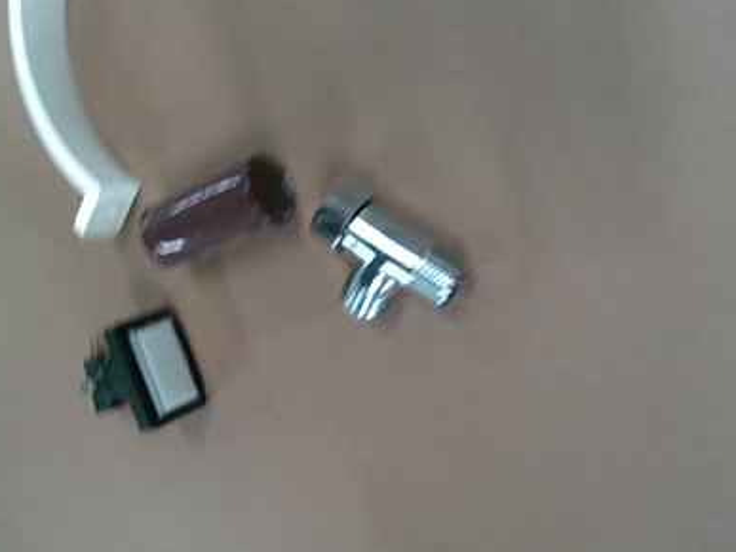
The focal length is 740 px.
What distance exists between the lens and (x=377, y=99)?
11.13 inches

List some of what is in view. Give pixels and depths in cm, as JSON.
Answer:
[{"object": "brown block", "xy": [213, 214], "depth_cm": 29.2}, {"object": "black white-faced button", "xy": [156, 368], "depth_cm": 32.8}, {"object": "chrome fitting", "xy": [390, 250], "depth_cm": 27.2}]

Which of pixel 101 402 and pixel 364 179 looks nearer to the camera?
pixel 364 179

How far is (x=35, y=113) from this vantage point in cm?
33.2

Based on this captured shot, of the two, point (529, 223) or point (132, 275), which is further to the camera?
point (132, 275)

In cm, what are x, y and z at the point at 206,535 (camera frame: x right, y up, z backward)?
(-8.3, -13.3, -36.5)

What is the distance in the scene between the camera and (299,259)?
31.1 cm

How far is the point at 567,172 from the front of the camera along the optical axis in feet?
0.847

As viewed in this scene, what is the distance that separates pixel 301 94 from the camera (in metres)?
0.296

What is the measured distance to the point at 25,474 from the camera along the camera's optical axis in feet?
1.372

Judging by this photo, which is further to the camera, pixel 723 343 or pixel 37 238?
pixel 37 238

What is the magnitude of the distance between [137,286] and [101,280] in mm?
23

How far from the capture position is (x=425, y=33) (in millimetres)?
271

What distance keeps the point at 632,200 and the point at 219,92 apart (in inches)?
6.69

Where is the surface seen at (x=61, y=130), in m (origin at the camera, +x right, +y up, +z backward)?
(-0.139, 0.066, -0.336)

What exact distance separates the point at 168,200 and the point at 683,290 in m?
0.199

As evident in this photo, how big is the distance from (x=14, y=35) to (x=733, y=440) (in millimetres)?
332

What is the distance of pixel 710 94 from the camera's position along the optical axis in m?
0.236
